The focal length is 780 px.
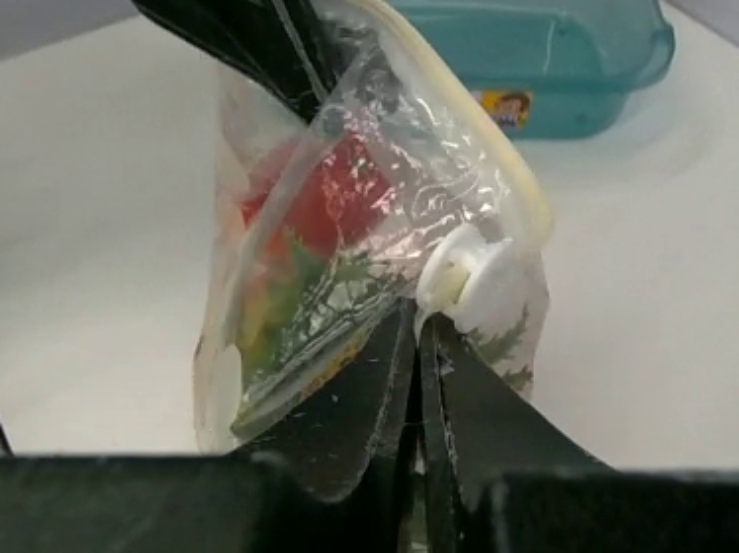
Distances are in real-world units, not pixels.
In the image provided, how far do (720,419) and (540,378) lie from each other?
4.51 inches

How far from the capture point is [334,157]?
0.632 feet

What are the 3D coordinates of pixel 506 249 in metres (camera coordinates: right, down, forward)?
(0.027, -0.005, 0.152)

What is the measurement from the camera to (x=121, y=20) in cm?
83.4

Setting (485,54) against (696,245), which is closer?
(696,245)

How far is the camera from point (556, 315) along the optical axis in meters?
0.529

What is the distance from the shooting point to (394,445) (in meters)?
0.083

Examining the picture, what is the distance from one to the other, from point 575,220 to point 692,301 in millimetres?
105

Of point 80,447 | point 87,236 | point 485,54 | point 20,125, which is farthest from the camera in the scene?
point 485,54

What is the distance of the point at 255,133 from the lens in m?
0.232

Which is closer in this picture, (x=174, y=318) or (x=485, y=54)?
(x=174, y=318)

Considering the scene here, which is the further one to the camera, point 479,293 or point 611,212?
point 611,212

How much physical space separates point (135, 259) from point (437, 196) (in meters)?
0.440

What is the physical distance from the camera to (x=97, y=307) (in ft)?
1.792

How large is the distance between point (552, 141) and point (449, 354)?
556 mm

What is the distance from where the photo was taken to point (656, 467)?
460 millimetres

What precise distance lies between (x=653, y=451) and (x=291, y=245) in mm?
349

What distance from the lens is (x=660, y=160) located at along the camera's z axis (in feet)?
2.027

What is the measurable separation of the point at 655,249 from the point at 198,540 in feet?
1.876

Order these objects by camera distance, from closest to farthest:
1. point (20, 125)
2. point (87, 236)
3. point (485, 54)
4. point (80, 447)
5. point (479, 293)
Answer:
point (479, 293), point (80, 447), point (87, 236), point (20, 125), point (485, 54)

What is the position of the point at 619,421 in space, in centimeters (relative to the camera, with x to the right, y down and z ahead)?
(15.6, 9.0, 47.9)

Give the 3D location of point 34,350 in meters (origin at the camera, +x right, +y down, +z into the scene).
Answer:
(-0.216, 0.047, 0.528)

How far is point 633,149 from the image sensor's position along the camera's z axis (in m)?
0.627
